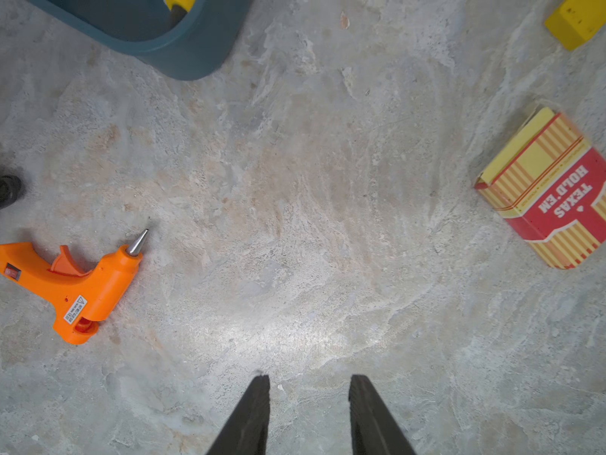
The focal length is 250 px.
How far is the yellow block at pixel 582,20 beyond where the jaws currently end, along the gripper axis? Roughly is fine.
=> Approximately 7 inches
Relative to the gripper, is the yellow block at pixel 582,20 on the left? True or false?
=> False
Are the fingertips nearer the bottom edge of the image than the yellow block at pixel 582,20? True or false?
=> True
